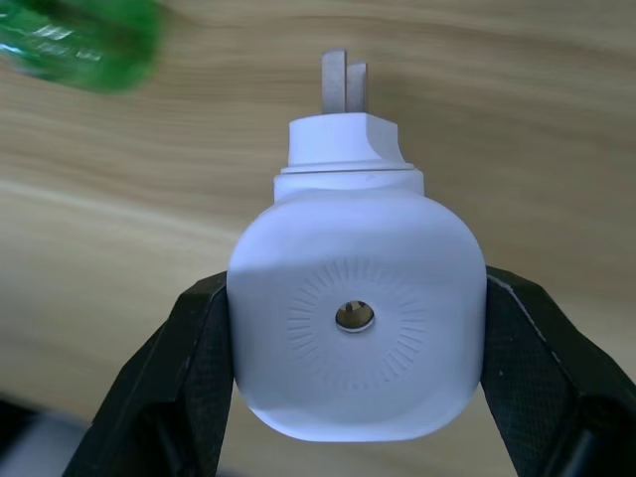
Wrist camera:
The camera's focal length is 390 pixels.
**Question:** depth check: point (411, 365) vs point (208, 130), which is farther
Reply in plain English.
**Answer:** Depth comparison of point (411, 365) and point (208, 130): the farther is point (208, 130).

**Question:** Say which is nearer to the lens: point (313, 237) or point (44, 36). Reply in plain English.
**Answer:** Of point (313, 237) and point (44, 36), the one in front from the camera's view is point (313, 237).

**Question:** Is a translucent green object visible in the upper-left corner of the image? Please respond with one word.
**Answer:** Yes

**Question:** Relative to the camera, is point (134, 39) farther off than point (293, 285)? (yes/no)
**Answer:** Yes.

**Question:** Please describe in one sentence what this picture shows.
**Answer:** A white, rounded plug-in device with a round central hole is held between two dark gripper fingers above a pale wood-grained surface.

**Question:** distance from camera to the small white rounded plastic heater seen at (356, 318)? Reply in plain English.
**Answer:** The z-distance from the camera to the small white rounded plastic heater seen at (356, 318) is 8.6 cm.

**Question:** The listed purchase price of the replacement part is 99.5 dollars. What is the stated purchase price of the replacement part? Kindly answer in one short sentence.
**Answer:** The stated purchase price is 99.5 dollars.

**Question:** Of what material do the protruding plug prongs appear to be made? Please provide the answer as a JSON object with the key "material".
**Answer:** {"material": "metal"}

